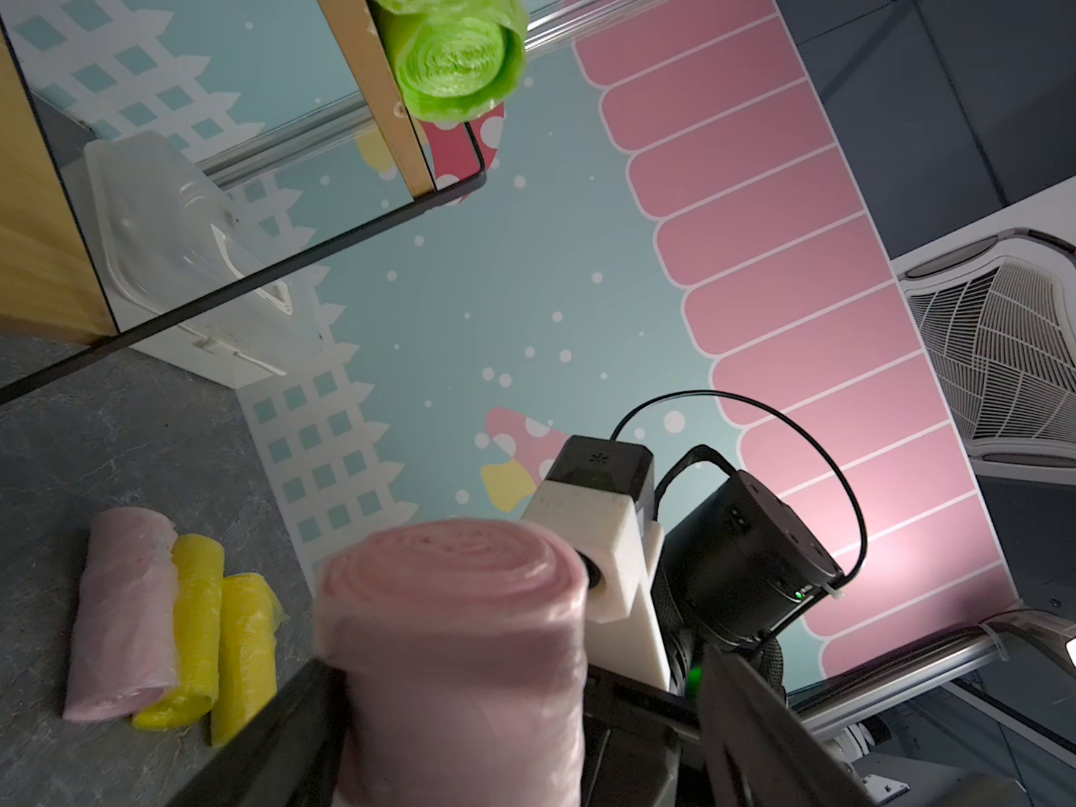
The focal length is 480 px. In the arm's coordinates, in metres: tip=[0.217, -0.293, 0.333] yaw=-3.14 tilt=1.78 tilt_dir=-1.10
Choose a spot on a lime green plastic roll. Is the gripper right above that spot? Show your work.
Lime green plastic roll: at (454, 43)
Where the gripper would land: left of the picture
Error right in the picture ≈ -0.168 m (measured in the arm's xy plane; from this camera angle, the point appears right of the landing spot)
Error up in the picture ≈ 0.067 m
Picture right, in the arm's axes = (cos(yaw), sin(yaw)) = (cos(-3.14), sin(-3.14)) = (-1.000, -0.002)
Picture up, in the arm's axes = (-sin(yaw), cos(yaw)) = (0.002, -1.000)
Move = error right × picture right + error up × picture up = -0.168 × (-1.000, -0.002) + 0.067 × (0.002, -1.000) = (0.168, -0.067) m
Target = tip + move = (0.217, -0.293) + (0.168, -0.067) = (0.385, -0.360) m
Length of the move = √(0.168² + (-0.067)²) = 0.181 m
Lined up (within 0.02 m)? 0.181 ≥ 0.02, so no
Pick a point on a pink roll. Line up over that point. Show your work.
Pink roll: at (125, 664)
Where the gripper would land: left of the picture
Error right in the picture ≈ -0.025 m (measured in the arm's xy plane; from this camera angle, the point appears right of the landing spot)
Error up in the picture ≈ 0.216 m
Picture right, in the arm's axes = (cos(yaw), sin(yaw)) = (cos(-3.14), sin(-3.14)) = (-1.000, -0.002)
Picture up, in the arm's axes = (-sin(yaw), cos(yaw)) = (0.002, -1.000)
Move = error right × picture right + error up × picture up = -0.025 × (-1.000, -0.002) + 0.216 × (0.002, -1.000) = (0.025, -0.216) m
Target = tip + move = (0.217, -0.293) + (0.025, -0.216) = (0.242, -0.509) m
Length of the move = √(0.025² + (-0.216)²) = 0.217 m
Lined up before moving (within 0.02 m)? 0.217 ≥ 0.02, so no
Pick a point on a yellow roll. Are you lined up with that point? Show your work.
Yellow roll: at (196, 550)
Where the gripper would land: left of the picture
Error right in the picture ≈ -0.076 m (measured in the arm's xy plane; from this camera angle, the point appears right of the landing spot)
Error up in the picture ≈ 0.310 m
Picture right, in the arm's axes = (cos(yaw), sin(yaw)) = (cos(-3.14), sin(-3.14)) = (-1.000, -0.002)
Picture up, in the arm's axes = (-sin(yaw), cos(yaw)) = (0.002, -1.000)
Move = error right × picture right + error up × picture up = -0.076 × (-1.000, -0.002) + 0.310 × (0.002, -1.000) = (0.077, -0.310) m
Target = tip + move = (0.217, -0.293) + (0.077, -0.310) = (0.294, -0.603) m
Length of the move = √(0.077² + (-0.310)²) = 0.319 m
Lined up (within 0.02 m)? 0.319 ≥ 0.02, so no
